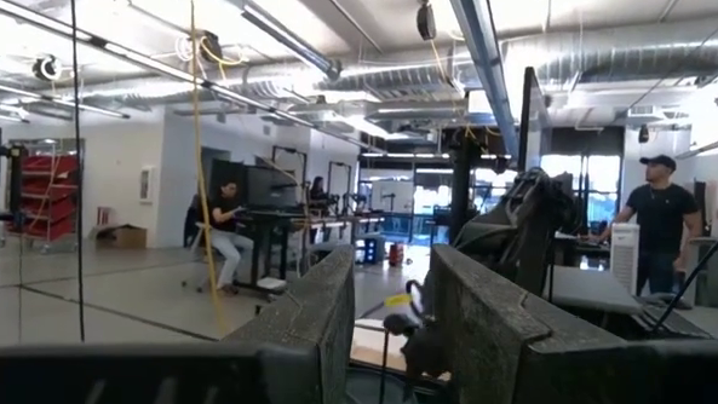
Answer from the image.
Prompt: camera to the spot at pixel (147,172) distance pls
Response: around 5.7 m

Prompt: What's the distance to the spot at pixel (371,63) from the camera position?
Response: around 3.9 m

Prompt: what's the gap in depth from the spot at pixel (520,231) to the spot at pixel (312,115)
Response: around 4.7 m

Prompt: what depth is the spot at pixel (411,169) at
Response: around 5.0 m

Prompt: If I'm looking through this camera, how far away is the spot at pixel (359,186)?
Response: around 5.1 m

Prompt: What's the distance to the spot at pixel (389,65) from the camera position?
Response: around 3.9 m

